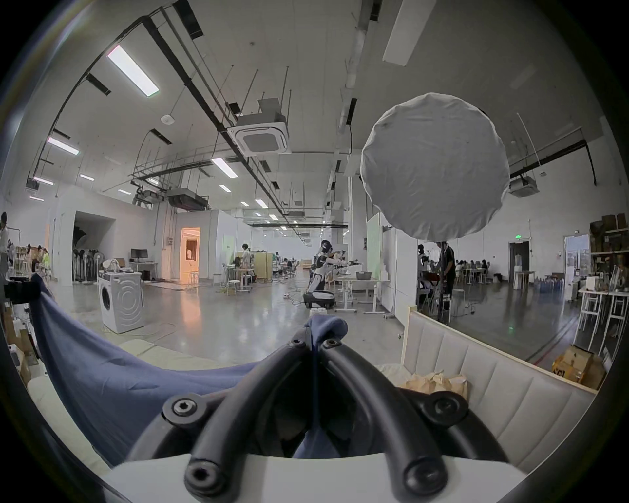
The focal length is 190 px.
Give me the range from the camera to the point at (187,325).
Roughly 2.47 m.
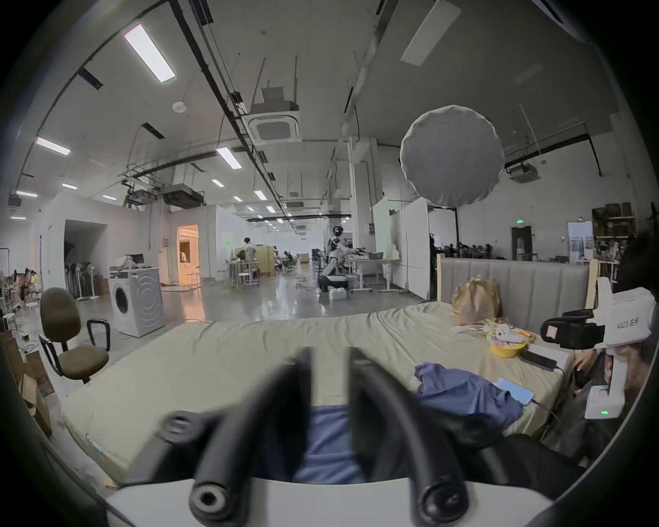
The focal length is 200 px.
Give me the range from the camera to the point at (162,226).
Roughly 5.46 m.
